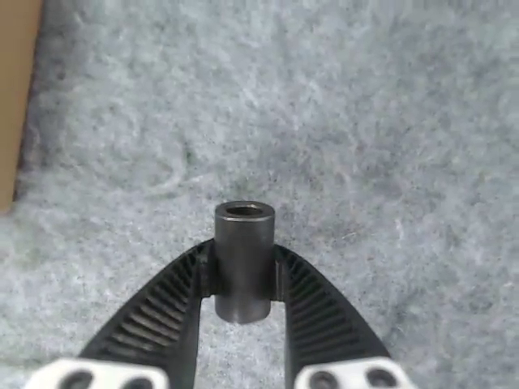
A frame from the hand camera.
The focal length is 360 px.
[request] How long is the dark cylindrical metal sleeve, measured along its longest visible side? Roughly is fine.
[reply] Looks like 4 centimetres.
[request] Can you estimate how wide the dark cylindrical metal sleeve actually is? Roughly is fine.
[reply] About 2 centimetres.
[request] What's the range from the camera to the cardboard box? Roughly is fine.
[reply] The depth is 11 centimetres.
